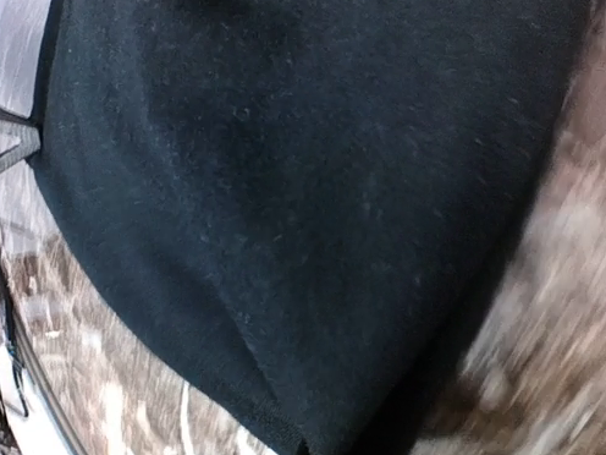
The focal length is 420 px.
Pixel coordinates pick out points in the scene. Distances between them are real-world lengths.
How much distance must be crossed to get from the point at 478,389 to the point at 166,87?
0.114 metres

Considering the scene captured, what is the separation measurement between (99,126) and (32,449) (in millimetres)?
633

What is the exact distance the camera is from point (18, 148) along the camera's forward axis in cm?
22.7

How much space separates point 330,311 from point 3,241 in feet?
1.584

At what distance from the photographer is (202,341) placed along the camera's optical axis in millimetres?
127

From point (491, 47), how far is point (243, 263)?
7.3 cm

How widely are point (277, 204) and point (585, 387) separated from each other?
7.5 cm

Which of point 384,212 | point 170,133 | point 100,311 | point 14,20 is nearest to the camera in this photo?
point 384,212

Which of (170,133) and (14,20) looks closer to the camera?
(170,133)

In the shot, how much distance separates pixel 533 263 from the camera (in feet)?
0.217

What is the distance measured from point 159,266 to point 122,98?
0.066 meters

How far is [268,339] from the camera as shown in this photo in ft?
0.327

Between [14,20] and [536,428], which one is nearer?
[536,428]

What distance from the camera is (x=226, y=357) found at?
11.9cm

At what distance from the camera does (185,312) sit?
0.428ft

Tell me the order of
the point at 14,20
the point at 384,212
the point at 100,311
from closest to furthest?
the point at 384,212, the point at 100,311, the point at 14,20

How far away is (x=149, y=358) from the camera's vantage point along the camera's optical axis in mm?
162

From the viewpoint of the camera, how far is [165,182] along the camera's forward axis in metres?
0.127

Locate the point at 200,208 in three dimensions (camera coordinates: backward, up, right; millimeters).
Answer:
(-109, 5, -27)

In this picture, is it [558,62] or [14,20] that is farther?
[14,20]

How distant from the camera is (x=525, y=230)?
0.218ft

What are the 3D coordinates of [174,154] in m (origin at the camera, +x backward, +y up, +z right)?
(-0.114, 0.021, -0.037)

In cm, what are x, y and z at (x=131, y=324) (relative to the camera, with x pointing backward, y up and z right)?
(-16.0, -4.0, -7.1)
